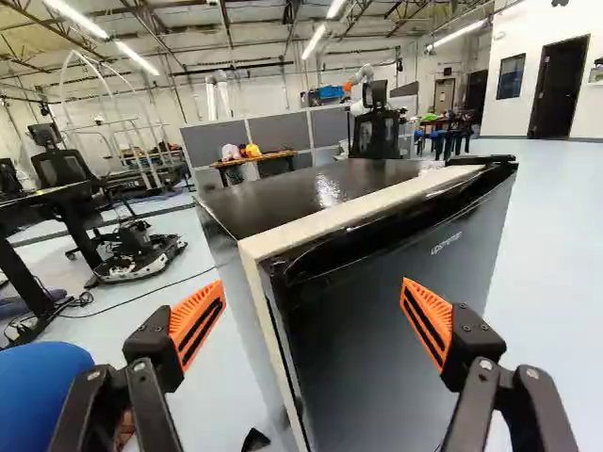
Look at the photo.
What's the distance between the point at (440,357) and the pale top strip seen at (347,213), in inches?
6.2 in
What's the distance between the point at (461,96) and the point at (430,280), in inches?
363.4 in
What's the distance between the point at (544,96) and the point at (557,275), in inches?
248.9 in
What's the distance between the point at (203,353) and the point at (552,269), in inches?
77.4 in
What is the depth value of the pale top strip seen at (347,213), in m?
0.246 m
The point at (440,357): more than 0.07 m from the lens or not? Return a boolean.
true
